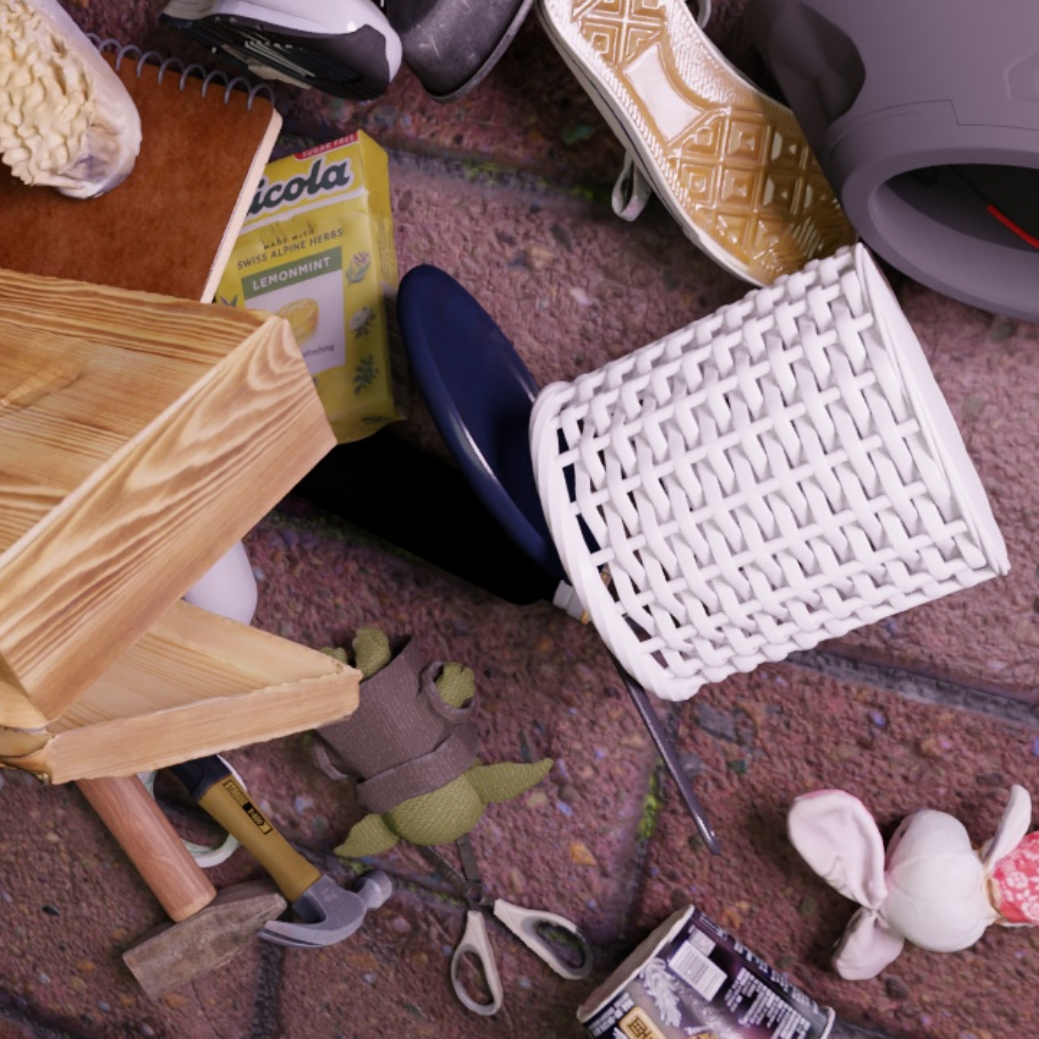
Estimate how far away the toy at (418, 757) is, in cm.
88.4
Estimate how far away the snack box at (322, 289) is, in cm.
81.4
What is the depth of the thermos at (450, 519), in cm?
83.9
